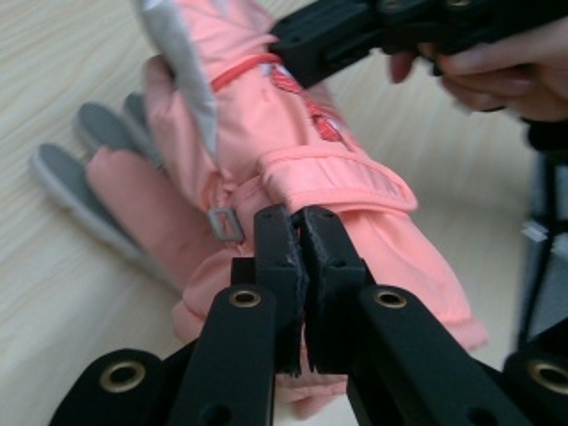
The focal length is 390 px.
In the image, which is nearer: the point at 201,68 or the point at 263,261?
the point at 263,261

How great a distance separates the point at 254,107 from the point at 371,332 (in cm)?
10.6

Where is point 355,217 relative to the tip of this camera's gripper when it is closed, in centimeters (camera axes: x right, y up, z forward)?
(2.2, 0.5, 2.1)

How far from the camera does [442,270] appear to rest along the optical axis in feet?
0.44

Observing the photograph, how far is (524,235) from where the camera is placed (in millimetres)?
335

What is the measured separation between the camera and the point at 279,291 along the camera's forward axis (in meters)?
0.08

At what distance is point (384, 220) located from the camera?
13.6 centimetres

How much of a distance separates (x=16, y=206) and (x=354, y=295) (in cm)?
21.0

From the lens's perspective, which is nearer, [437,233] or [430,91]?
[437,233]

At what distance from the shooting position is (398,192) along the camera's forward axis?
0.15 m

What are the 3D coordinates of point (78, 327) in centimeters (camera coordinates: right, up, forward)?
(-10.4, -5.8, 18.7)

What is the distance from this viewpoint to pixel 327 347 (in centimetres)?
8.1

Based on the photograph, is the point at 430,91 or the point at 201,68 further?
the point at 430,91

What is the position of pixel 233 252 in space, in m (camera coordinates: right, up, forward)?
(-0.021, -0.017, 0.159)

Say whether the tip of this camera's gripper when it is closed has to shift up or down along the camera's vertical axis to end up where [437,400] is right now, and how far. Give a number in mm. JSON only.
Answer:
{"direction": "down", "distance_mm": 18}

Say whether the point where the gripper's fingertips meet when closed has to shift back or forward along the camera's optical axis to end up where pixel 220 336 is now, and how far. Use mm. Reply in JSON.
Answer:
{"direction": "back", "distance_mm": 51}

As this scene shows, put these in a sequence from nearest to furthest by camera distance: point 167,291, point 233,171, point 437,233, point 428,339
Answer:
point 428,339 → point 233,171 → point 167,291 → point 437,233

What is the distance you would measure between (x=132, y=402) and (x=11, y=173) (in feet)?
0.73

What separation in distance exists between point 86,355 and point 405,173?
266 mm

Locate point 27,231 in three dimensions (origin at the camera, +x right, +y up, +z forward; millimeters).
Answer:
(-142, -10, 202)

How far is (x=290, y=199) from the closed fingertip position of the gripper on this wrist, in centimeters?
1.2

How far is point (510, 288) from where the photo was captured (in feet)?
0.98

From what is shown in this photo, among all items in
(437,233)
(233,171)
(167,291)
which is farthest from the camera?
(437,233)

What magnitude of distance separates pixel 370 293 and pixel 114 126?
232mm

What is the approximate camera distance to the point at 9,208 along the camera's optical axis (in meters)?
0.20

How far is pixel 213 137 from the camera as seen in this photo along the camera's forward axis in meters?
0.15
